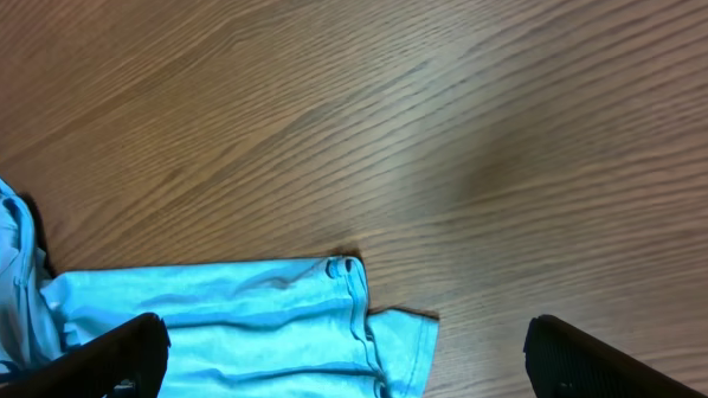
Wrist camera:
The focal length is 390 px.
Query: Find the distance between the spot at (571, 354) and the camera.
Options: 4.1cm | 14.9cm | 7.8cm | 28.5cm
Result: 7.8cm
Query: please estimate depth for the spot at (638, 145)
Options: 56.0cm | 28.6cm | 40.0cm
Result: 28.6cm
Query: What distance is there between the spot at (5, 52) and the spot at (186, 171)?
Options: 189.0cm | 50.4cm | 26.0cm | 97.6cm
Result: 26.0cm
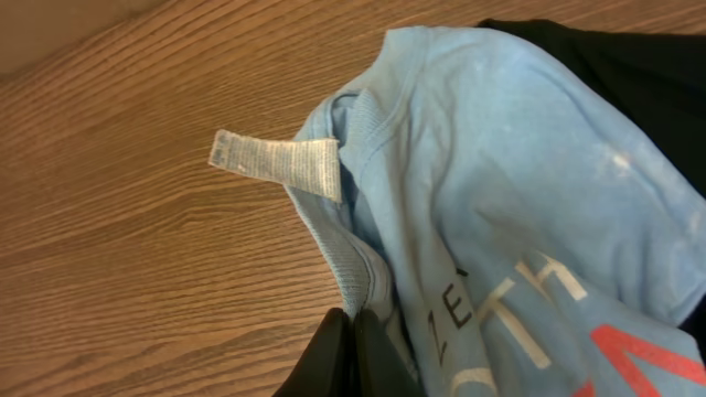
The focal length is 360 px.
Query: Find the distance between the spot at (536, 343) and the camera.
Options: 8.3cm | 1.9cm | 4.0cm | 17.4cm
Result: 17.4cm
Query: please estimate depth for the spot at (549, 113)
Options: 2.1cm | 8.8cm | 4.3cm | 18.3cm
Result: 18.3cm
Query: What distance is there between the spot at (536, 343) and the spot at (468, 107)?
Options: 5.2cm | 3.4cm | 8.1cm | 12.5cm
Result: 12.5cm
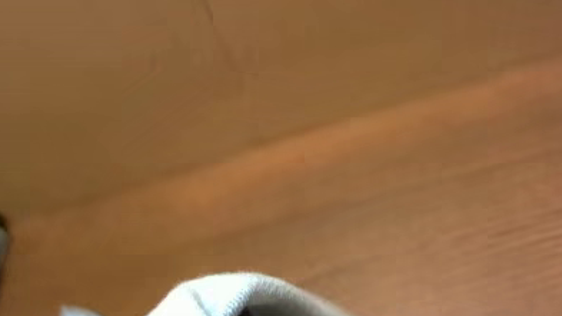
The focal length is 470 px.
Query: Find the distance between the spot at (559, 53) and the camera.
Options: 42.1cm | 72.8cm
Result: 72.8cm
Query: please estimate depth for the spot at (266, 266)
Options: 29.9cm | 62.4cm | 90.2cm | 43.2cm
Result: 62.4cm
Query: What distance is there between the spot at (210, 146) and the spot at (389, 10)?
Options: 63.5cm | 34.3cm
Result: 34.3cm
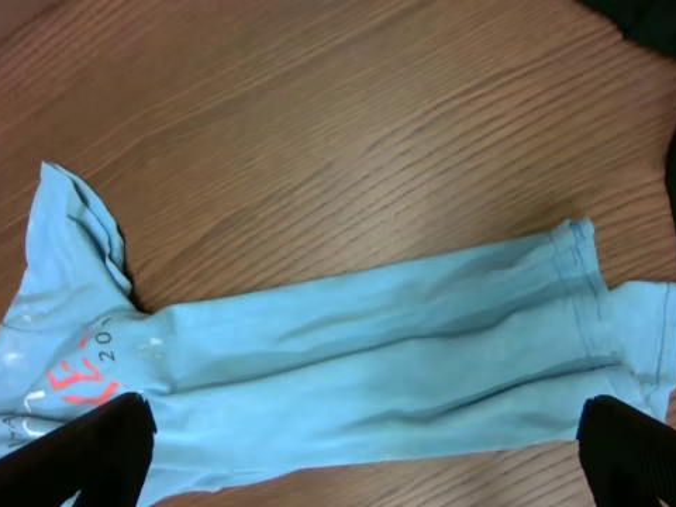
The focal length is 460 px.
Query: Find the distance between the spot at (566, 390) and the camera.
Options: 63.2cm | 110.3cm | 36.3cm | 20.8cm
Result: 36.3cm
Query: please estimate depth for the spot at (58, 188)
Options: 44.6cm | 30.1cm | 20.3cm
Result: 44.6cm
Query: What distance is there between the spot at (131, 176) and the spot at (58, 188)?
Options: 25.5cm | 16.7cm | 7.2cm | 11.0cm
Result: 7.2cm
